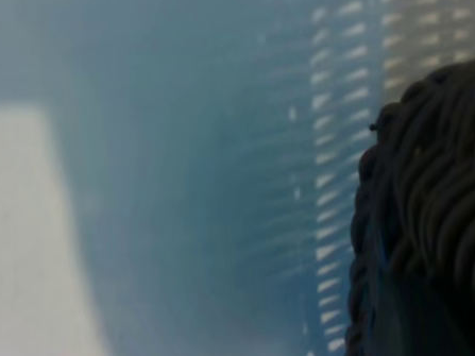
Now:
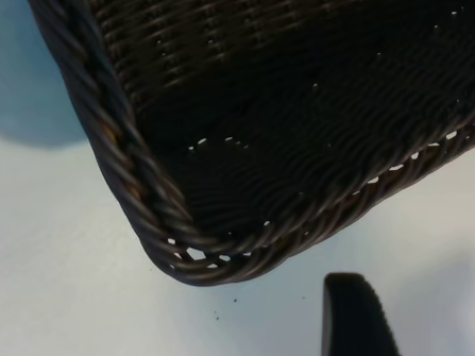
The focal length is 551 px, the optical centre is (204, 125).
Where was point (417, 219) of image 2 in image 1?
out of view
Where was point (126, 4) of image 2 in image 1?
out of view
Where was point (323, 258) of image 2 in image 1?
out of view
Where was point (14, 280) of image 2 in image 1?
out of view
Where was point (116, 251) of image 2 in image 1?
out of view
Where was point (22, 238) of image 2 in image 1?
out of view
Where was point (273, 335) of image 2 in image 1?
out of view
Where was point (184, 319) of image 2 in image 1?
out of view
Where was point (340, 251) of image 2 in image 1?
out of view
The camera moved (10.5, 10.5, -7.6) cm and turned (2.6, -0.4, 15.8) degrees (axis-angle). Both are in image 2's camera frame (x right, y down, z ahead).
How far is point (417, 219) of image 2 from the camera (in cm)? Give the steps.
Match in image 1: out of view, so can't triangulate
Estimated depth ≈ 29.4 cm
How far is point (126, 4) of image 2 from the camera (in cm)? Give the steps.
Match in image 1: out of view, so can't triangulate
Estimated depth ≈ 19.2 cm
